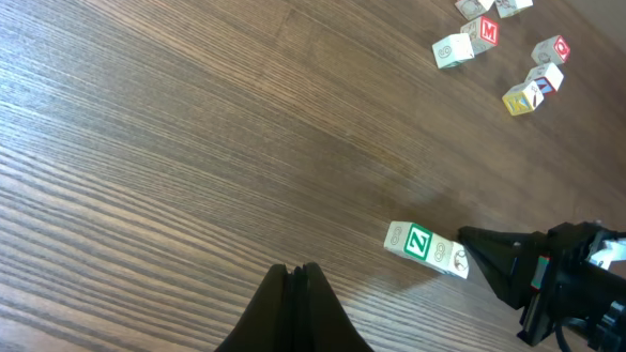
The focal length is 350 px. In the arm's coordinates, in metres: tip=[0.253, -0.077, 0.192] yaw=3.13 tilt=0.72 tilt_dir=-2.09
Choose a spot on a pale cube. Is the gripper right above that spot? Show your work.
Pale cube: pixel (452, 48)
Spot straight below the gripper: (195, 237)
Offset right in the picture: about 0.263 m
Offset up in the picture: about 0.205 m
Picture right, in the arm's axes = (cos(yaw), sin(yaw)) = (cos(3.13), sin(3.13)) = (-1.000, 0.012)
Picture up, in the arm's axes = (-sin(yaw), cos(yaw)) = (-0.012, -1.000)
Move = offset right * picture right + offset up * picture up = 0.263 * (-1.000, 0.012) + 0.205 * (-0.012, -1.000) = (-0.265, -0.202) m
Target = tip + move = (0.253, -0.077) + (-0.265, -0.202) = (-0.012, -0.279) m
Length of the move = sqrt((-0.265)^2 + (-0.202)^2) = 0.333 m
Lined up (within 0.02 m)? 0.333 >= 0.02, so no
